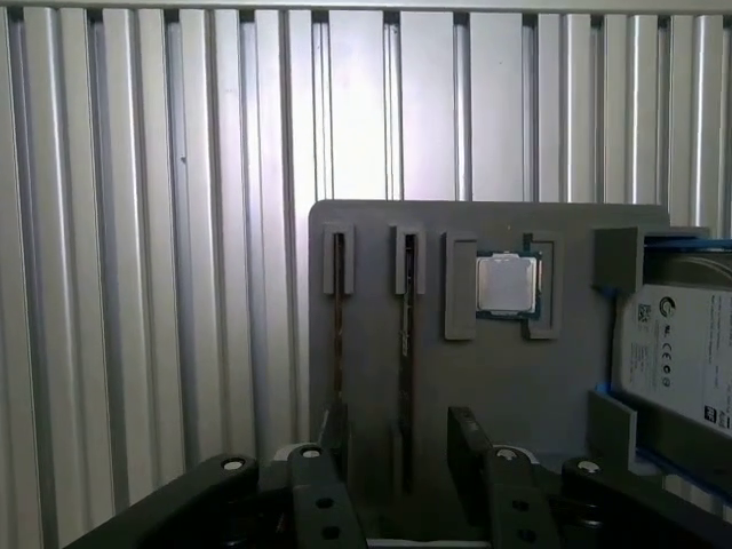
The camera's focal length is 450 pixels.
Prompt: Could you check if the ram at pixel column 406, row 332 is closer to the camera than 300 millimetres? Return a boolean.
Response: True

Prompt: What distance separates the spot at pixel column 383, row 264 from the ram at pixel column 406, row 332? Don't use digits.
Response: Thirty-eight millimetres

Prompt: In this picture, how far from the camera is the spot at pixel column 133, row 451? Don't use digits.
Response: Two hundred fifty-one millimetres

